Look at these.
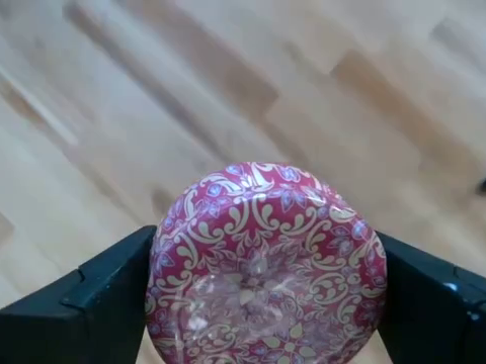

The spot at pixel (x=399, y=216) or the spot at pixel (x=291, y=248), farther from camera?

the spot at pixel (x=399, y=216)

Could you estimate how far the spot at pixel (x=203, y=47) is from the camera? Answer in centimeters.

approximately 32.1 centimetres

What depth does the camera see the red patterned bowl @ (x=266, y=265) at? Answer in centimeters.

approximately 8.5 centimetres

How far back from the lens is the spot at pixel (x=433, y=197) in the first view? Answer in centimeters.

approximately 29.8 centimetres

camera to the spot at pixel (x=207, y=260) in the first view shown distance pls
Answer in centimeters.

approximately 8.4 centimetres

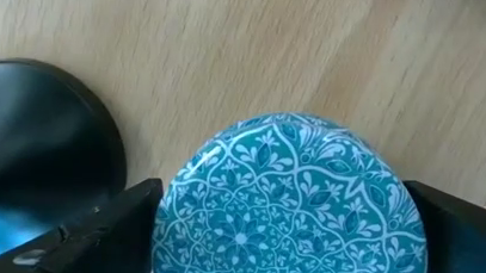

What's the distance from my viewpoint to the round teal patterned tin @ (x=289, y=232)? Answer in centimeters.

approximately 8.3 centimetres

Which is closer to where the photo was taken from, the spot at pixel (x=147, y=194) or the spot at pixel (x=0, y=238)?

the spot at pixel (x=147, y=194)

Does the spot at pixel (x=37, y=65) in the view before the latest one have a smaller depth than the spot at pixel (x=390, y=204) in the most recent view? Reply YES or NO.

NO

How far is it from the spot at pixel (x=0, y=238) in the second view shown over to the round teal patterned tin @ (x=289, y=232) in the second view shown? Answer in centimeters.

approximately 12.7 centimetres

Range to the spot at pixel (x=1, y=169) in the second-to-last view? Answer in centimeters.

approximately 31.1 centimetres

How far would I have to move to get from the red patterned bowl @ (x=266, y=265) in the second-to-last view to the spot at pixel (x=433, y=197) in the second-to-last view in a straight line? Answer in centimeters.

approximately 26.9 centimetres

